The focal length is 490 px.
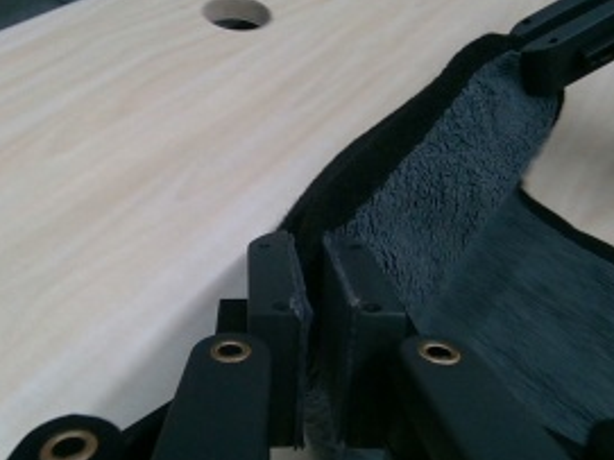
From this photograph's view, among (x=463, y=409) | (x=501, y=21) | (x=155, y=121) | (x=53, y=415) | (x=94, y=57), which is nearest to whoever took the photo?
(x=463, y=409)

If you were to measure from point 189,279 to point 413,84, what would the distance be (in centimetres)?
20.7

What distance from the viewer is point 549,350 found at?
0.707 ft

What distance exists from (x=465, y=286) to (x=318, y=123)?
12.4cm

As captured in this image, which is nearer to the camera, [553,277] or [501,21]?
[553,277]

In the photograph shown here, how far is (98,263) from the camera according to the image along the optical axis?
204 mm

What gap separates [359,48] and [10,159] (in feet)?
0.773

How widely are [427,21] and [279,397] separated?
0.374 meters

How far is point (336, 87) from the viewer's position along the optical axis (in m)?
0.316

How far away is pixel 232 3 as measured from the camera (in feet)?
1.211

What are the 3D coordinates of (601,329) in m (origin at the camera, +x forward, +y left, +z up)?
(0.227, -0.128, -0.044)

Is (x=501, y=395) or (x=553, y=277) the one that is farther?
(x=553, y=277)

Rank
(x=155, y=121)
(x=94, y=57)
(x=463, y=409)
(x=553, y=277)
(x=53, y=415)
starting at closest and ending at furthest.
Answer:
1. (x=463, y=409)
2. (x=53, y=415)
3. (x=553, y=277)
4. (x=155, y=121)
5. (x=94, y=57)

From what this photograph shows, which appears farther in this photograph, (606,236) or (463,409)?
(606,236)

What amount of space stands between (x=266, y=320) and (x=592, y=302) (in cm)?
20.8

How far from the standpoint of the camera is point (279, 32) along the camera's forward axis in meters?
0.346

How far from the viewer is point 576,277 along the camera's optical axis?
0.244 m

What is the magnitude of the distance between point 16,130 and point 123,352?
0.472 ft

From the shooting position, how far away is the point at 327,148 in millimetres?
277

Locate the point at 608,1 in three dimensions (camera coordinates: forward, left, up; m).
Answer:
(0.212, -0.121, 0.092)

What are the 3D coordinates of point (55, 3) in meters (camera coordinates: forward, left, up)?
(1.566, 0.835, 0.753)

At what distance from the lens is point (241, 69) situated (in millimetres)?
312

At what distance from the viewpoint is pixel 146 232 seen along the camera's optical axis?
8.61 inches
